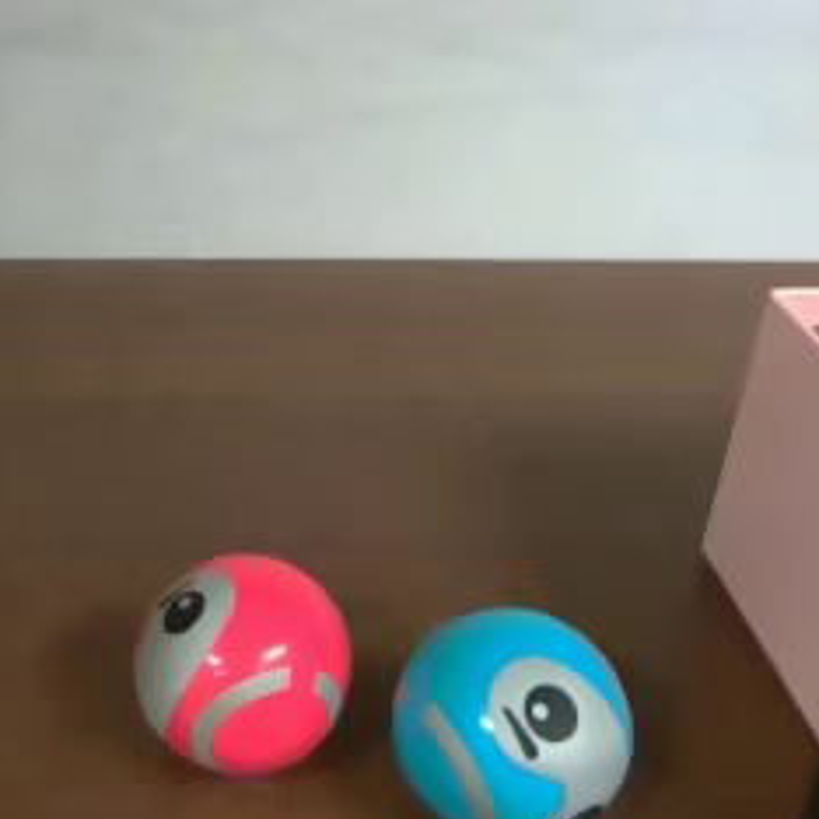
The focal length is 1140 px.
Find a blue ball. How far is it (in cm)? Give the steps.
Position in the image: (516, 722)
Edge pixels: (397, 728), (631, 728)
Size in the image = 631 - 397 = 234 px
True size ≈ 5.6 cm
Depth = focal length · true size / size in the image = 1140 · 5.6 / 234 = 27.3 cm
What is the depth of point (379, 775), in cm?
31.3
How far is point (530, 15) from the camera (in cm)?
56.8
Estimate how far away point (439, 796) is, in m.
0.28
